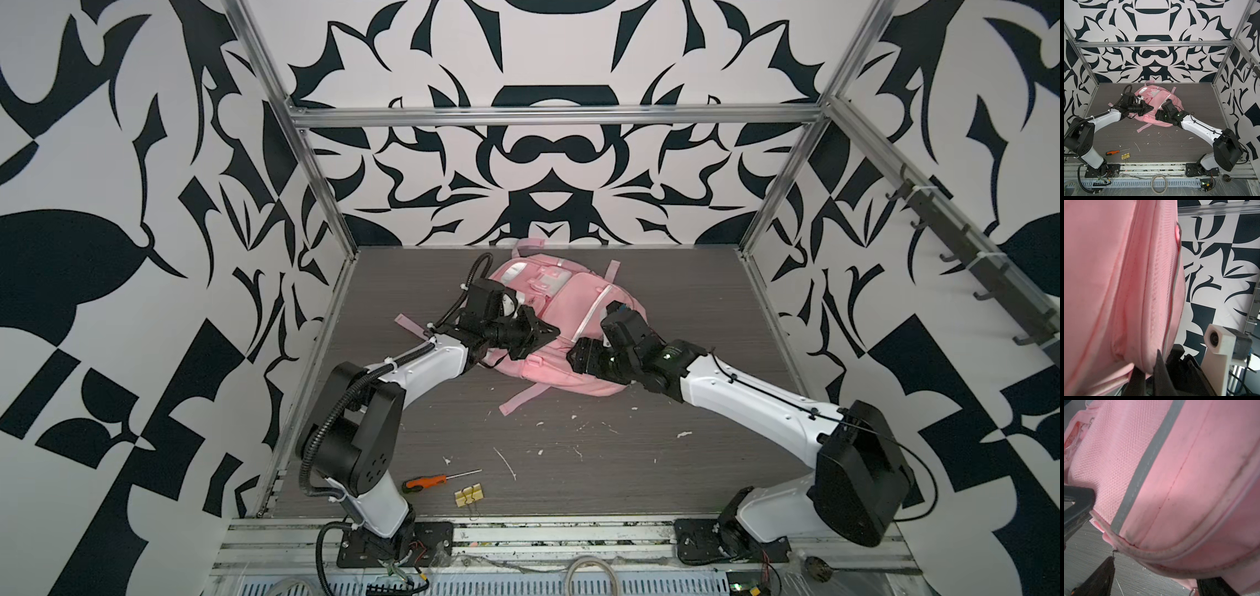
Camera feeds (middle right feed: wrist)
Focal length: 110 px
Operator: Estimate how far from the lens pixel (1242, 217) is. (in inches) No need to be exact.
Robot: About 23 in from the camera.
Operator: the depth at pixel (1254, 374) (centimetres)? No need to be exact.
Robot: 63 cm.
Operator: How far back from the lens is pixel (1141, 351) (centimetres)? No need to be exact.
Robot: Maybe 7 cm.
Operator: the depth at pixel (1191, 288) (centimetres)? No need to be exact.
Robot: Roughly 68 cm.
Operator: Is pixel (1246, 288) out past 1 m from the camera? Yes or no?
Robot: No
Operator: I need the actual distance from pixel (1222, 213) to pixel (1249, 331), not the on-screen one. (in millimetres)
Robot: About 567 mm, straight-line.
